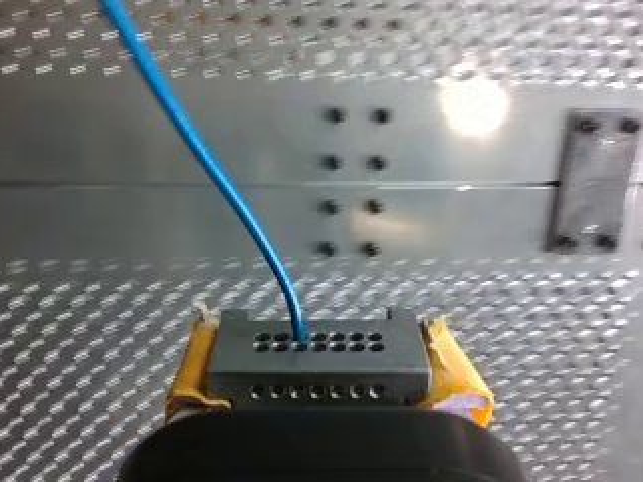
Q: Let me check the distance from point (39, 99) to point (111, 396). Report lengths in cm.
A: 20.9 cm
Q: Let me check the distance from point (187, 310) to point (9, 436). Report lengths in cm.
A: 16.2 cm
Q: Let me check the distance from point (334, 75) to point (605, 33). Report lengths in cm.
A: 17.7 cm
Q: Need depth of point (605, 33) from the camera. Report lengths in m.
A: 0.398 m
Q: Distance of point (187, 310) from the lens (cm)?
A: 42.0 cm
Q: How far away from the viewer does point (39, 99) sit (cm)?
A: 37.2 cm
